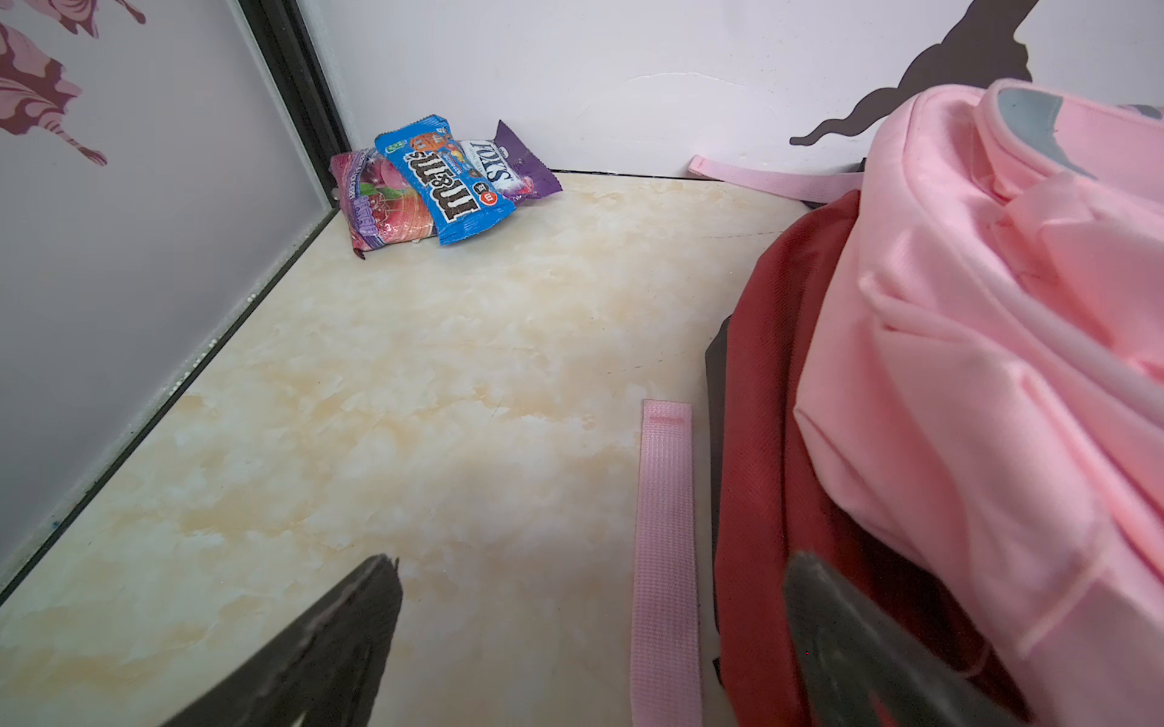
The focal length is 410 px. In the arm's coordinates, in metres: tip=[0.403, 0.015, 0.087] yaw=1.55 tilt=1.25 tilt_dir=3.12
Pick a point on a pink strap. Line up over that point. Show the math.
Pink strap: pixel (664, 614)
Where the gripper would land: (580, 658)
Offset right in the image ~ 0.033 m
Offset up in the image ~ 0.013 m
Image right, in the arm's axes = (cos(yaw), sin(yaw)) = (cos(1.55), sin(1.55)) = (0.021, 1.000)
Image up, in the arm's axes = (-sin(yaw), cos(yaw)) = (-1.000, 0.021)
Move = offset right * image right + offset up * image up = 0.033 * (0.021, 1.000) + 0.013 * (-1.000, 0.021) = (-0.012, 0.033) m
Goal = tip + move = (0.403, 0.015) + (-0.012, 0.033) = (0.391, 0.048) m
Distance to move = sqrt((-0.012)**2 + 0.033**2) = 0.035 m
Lined up before the move (within 0.02 m)? 0.035 >= 0.02, so no
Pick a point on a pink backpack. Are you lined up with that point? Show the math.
Pink backpack: pixel (976, 258)
Where the gripper would land: (580, 658)
Offset right in the image ~ 0.106 m
Offset up in the image ~ 0.062 m
Image right, in the arm's axes = (cos(yaw), sin(yaw)) = (cos(1.55), sin(1.55)) = (0.021, 1.000)
Image up, in the arm's axes = (-sin(yaw), cos(yaw)) = (-1.000, 0.021)
Move = offset right * image right + offset up * image up = 0.106 * (0.021, 1.000) + 0.062 * (-1.000, 0.021) = (-0.060, 0.107) m
Goal = tip + move = (0.403, 0.015) + (-0.060, 0.107) = (0.343, 0.122) m
Distance to move = sqrt((-0.060)**2 + 0.107**2) = 0.123 m
Lined up (within 0.02 m)? 0.123 >= 0.02, so no
